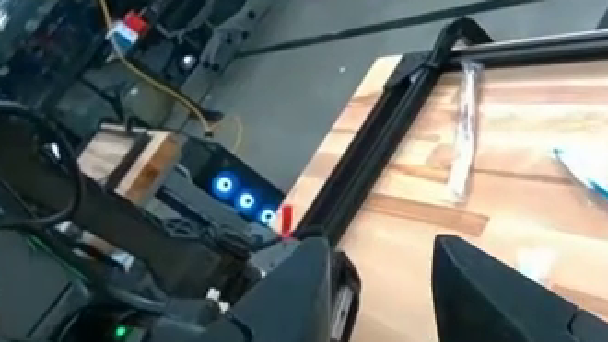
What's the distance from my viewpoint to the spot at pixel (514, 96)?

around 0.628 metres

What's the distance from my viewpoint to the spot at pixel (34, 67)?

around 4.109 metres

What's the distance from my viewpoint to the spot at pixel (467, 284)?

around 0.085 metres

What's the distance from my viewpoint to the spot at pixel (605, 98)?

around 0.529 metres

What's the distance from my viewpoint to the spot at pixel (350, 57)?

around 3.304 metres

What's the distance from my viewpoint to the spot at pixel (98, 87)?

around 4.265 metres

